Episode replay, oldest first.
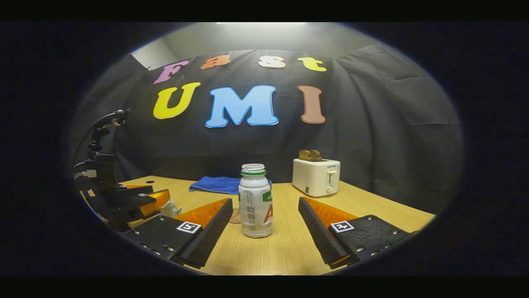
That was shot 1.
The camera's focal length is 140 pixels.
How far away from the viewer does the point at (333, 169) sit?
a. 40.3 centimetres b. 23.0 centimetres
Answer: a
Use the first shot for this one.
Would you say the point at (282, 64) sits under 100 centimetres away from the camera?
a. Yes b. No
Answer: a
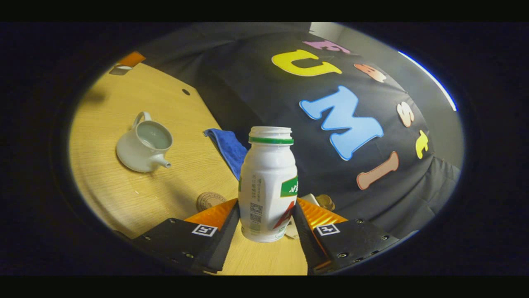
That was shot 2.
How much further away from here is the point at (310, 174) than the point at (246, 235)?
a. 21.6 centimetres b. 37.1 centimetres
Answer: b
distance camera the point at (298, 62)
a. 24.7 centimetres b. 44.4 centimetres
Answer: b
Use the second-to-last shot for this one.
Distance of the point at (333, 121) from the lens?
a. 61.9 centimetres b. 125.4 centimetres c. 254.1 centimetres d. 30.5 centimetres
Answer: a
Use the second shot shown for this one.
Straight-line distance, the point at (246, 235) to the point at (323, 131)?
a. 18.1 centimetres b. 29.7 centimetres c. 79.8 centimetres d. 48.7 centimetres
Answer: d
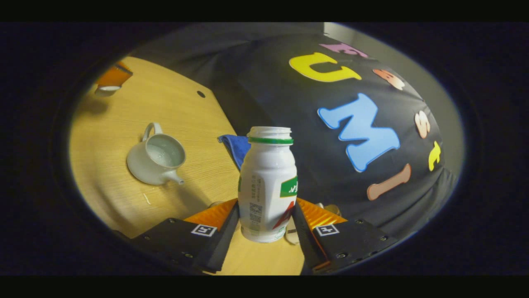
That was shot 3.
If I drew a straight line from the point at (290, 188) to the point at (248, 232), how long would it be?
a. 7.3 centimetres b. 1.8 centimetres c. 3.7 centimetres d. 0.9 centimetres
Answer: a
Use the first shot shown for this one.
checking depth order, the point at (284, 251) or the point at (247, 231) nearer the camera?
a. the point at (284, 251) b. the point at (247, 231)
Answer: a
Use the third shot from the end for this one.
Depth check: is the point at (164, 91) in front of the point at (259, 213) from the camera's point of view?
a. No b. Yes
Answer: a
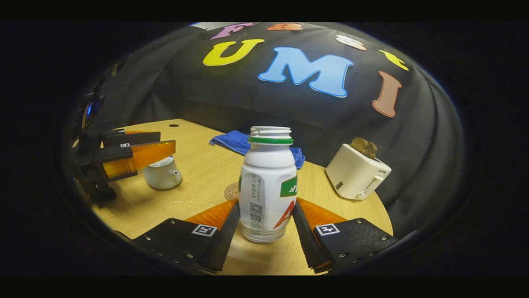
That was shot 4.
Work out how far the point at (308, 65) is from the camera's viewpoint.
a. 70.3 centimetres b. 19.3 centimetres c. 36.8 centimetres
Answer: c
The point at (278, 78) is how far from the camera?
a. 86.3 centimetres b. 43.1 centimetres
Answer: b
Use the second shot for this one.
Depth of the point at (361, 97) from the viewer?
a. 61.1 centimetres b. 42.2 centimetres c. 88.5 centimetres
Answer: b
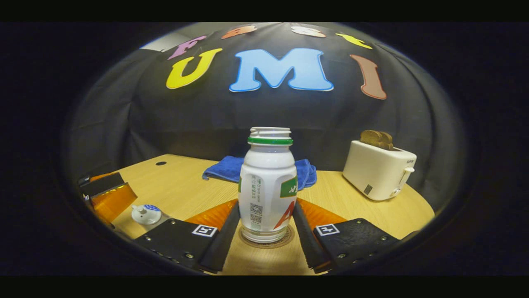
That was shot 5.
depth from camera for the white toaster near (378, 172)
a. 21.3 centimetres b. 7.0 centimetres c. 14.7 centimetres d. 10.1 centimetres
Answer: a
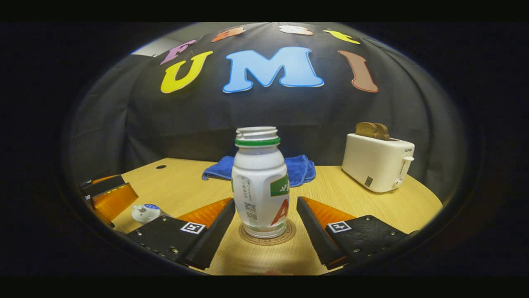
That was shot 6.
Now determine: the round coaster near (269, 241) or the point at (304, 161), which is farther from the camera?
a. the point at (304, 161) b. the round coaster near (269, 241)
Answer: a
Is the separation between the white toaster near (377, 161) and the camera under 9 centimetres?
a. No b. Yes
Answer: a
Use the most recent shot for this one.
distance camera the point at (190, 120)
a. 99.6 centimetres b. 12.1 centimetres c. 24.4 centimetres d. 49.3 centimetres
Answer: d
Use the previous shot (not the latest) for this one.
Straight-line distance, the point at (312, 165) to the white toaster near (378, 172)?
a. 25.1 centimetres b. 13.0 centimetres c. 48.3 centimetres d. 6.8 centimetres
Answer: a
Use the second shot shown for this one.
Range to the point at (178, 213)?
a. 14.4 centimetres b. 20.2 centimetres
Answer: a
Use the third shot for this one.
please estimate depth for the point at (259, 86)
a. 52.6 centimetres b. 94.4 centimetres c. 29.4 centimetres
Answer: a
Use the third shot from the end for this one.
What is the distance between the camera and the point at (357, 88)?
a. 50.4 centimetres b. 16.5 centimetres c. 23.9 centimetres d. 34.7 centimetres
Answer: d
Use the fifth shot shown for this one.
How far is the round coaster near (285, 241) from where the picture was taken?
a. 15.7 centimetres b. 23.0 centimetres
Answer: a
